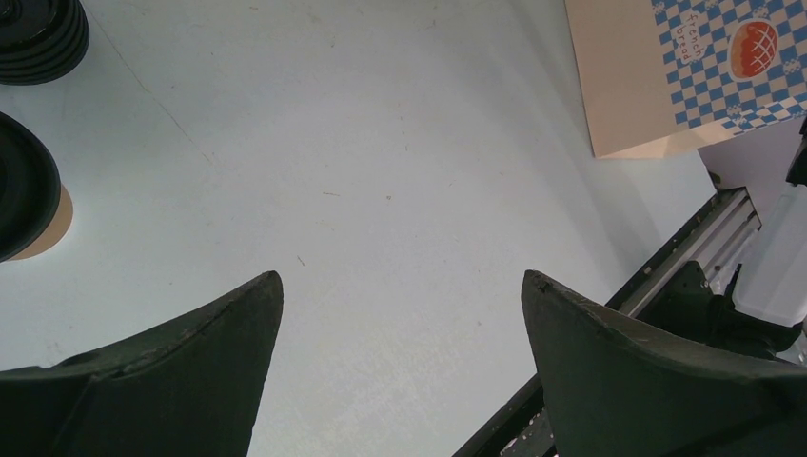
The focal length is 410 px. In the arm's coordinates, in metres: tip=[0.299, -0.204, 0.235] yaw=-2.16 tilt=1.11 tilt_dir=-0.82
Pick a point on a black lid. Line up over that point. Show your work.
Black lid: pixel (29, 173)
Spot straight below the gripper: (293, 294)
Gap right in the picture ~ -0.154 m
Gap up in the picture ~ 0.057 m
Picture right, in the arm's axes = (cos(yaw), sin(yaw)) = (cos(-2.16), sin(-2.16)) = (-0.556, -0.831)
Picture up, in the arm's axes = (-sin(yaw), cos(yaw)) = (0.831, -0.556)
Move = gap right * picture right + gap up * picture up = -0.154 * (-0.556, -0.831) + 0.057 * (0.831, -0.556) = (0.133, 0.096) m
Goal = tip + move = (0.299, -0.204) + (0.133, 0.096) = (0.432, -0.108) m
Distance to move = sqrt(0.133**2 + 0.096**2) = 0.164 m
Lined up before moving (within 0.02 m)? 0.164 >= 0.02, so no
